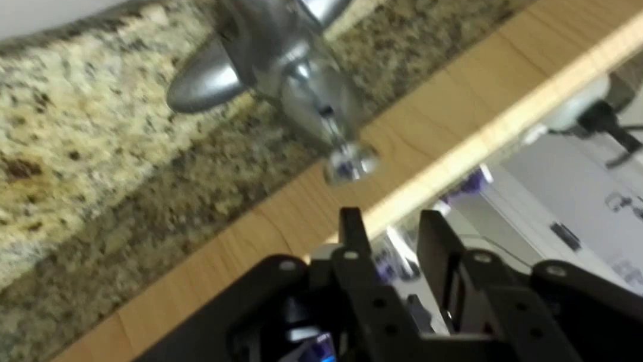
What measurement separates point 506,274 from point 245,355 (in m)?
0.07

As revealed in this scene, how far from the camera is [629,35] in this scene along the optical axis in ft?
0.91

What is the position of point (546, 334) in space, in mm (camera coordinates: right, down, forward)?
(46, 31, 88)

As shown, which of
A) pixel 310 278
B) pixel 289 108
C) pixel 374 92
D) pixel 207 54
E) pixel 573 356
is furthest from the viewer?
pixel 374 92

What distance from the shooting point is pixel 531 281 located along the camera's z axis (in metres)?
0.12

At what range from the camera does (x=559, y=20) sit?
0.944 ft

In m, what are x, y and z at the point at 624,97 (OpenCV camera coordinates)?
(0.366, -0.101, 0.530)

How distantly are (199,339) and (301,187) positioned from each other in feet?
0.70

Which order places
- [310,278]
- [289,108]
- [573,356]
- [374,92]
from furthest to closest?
1. [374,92]
2. [289,108]
3. [310,278]
4. [573,356]

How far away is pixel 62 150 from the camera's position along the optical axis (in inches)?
11.21

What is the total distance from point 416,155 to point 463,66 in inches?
2.83

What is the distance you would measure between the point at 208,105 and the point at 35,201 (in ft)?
0.45

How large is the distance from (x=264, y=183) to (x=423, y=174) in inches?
4.37

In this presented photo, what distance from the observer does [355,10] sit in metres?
0.33

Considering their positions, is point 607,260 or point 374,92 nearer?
point 374,92

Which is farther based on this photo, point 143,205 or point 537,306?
point 143,205

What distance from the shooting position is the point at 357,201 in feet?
0.93

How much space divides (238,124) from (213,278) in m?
0.12

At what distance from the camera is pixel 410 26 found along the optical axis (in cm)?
32.4

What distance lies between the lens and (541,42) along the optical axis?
28.6 cm

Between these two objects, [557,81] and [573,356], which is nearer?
[573,356]

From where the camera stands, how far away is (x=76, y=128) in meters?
0.28

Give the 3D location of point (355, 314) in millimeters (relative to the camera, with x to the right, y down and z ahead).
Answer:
(7, 29, 92)
